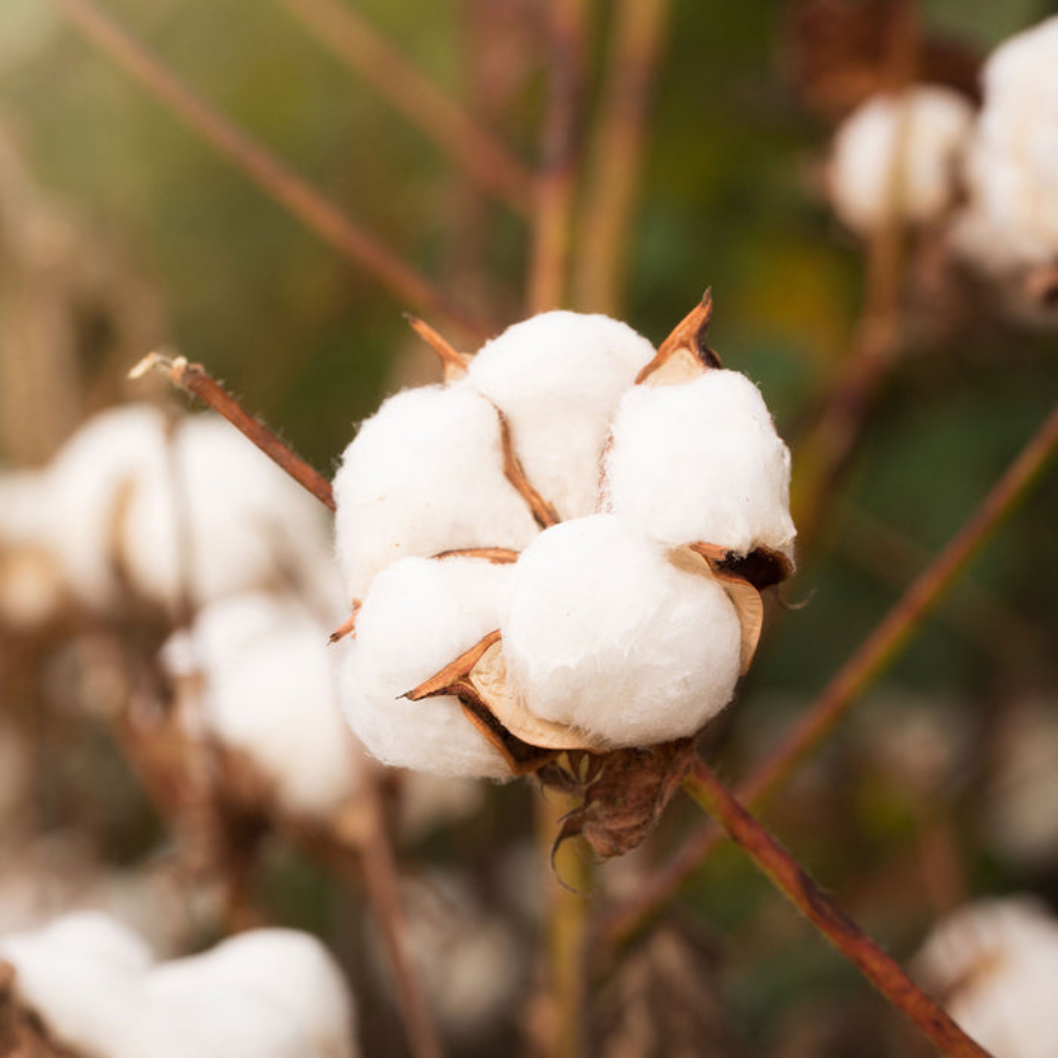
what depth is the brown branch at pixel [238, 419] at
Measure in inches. ~12.1 in
